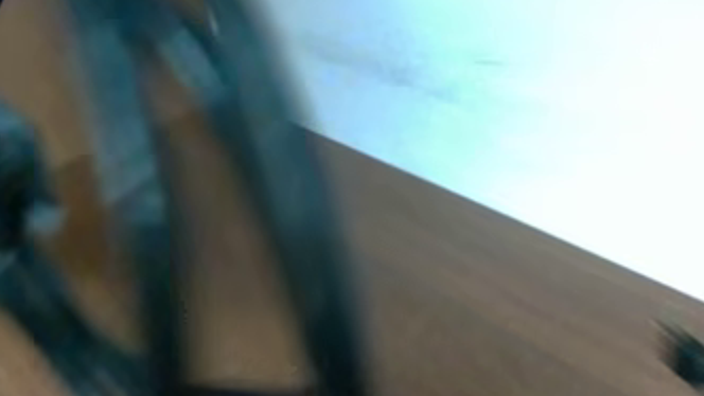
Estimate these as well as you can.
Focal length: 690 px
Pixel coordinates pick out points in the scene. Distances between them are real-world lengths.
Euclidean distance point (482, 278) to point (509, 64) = 0.215 meters.
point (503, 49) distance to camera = 0.712 meters.
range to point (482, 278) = 0.703 meters.
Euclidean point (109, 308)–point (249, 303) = 0.151 meters.
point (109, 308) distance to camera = 0.700 meters.
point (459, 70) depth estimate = 0.766 meters.
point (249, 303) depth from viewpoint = 0.691 meters.
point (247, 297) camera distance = 0.702 meters.
